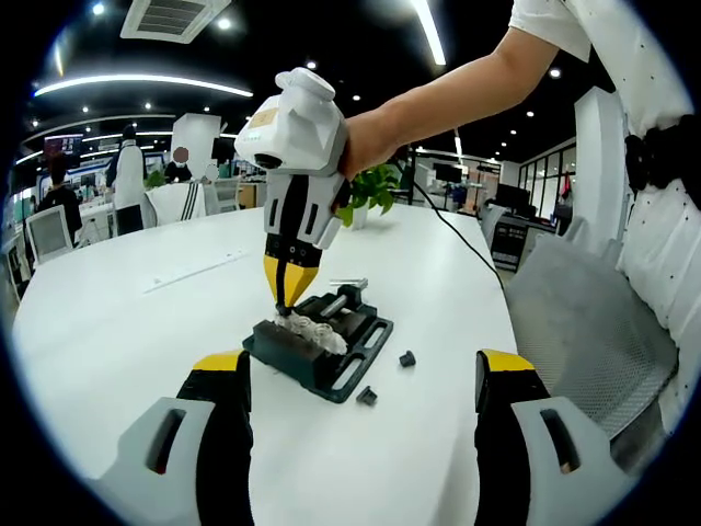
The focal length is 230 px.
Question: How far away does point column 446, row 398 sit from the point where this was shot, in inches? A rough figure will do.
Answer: Its depth is about 8 inches.

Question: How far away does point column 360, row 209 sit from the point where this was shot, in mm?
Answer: The camera is 843 millimetres from point column 360, row 209.

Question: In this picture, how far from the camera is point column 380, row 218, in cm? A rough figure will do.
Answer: Estimated at 116 centimetres.

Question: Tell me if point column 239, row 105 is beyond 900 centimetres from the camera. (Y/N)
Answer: N

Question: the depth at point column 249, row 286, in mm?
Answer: 378 millimetres or so.

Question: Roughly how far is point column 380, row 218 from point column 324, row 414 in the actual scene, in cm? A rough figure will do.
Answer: They're about 105 centimetres apart.

